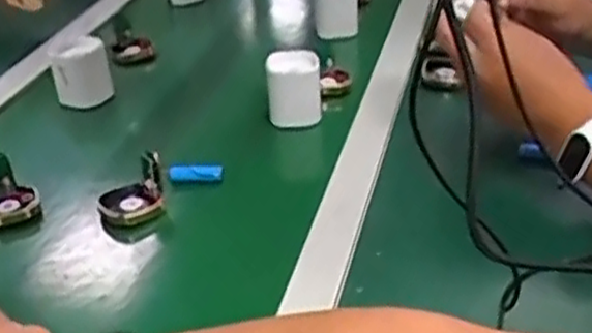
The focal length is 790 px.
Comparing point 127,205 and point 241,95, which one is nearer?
point 127,205

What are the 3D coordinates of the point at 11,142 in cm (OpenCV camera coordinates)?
(-31.4, -2.7, 88.5)

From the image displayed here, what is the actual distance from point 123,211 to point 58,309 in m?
0.103

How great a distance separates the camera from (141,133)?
855 mm

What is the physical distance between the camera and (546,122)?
0.683 meters

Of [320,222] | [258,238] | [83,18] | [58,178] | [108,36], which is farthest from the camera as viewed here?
[83,18]

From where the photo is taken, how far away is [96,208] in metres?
0.719

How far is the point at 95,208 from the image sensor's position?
28.31 inches

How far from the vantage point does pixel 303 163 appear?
88.2 cm

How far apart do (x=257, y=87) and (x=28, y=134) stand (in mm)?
267

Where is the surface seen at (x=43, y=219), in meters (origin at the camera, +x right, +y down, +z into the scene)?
(-0.236, 0.050, 0.745)

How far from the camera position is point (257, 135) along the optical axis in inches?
34.07

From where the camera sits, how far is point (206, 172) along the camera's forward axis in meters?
0.764

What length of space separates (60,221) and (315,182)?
0.278 metres

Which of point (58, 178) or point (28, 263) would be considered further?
point (58, 178)

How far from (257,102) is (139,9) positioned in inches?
18.97

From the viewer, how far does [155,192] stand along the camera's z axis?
73.0 cm

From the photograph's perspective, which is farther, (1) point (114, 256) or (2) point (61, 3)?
(2) point (61, 3)

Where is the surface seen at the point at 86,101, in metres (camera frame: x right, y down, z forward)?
(-0.245, -0.076, 0.937)

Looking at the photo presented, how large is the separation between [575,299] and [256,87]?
16.10 inches

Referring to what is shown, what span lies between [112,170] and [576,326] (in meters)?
0.461

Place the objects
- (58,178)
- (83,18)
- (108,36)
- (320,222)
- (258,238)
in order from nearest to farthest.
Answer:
(320,222) < (58,178) < (258,238) < (108,36) < (83,18)

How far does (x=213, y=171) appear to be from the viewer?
0.763m
